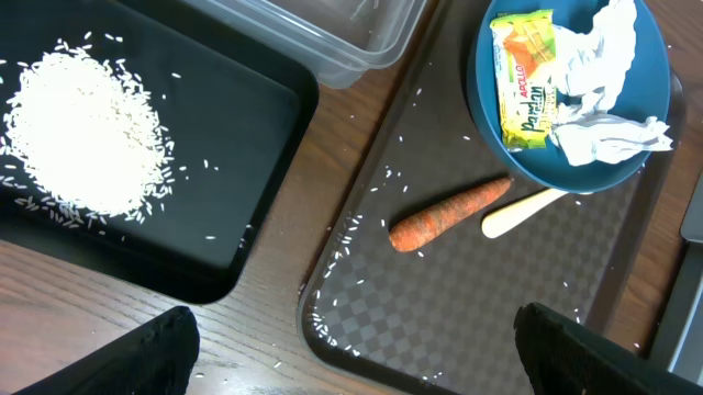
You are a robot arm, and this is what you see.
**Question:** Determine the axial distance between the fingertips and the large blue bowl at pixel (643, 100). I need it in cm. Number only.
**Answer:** 27.1

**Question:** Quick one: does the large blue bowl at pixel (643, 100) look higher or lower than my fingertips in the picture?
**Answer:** Higher.

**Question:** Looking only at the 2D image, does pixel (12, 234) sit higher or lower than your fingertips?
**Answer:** Higher.

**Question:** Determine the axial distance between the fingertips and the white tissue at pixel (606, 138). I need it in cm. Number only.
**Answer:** 24.1

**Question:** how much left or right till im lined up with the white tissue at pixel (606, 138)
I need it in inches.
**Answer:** right by 9.0

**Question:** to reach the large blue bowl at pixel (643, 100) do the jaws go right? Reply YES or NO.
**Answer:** YES.

